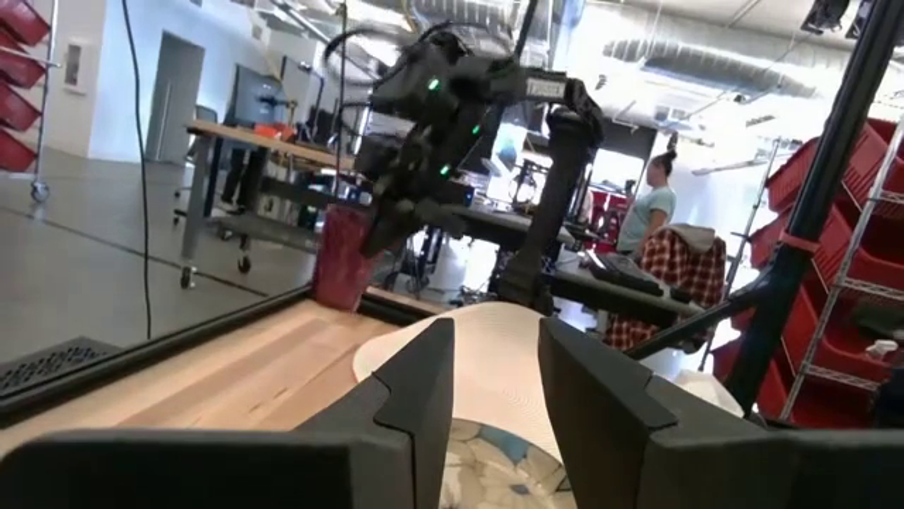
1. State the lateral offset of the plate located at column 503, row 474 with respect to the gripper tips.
It's 3.2 cm to the right.
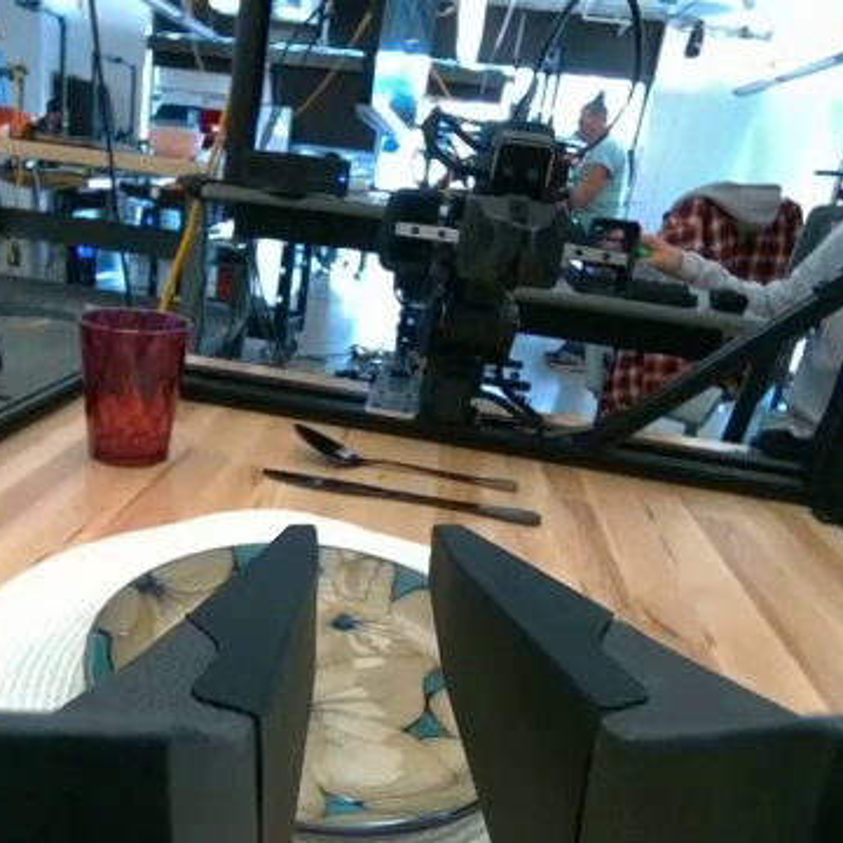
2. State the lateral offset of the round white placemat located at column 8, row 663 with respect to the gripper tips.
It's 15.9 cm to the left.
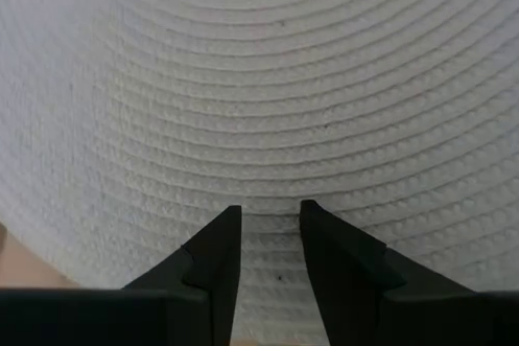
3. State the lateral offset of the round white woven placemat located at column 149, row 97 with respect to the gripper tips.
It's 4.4 cm to the left.
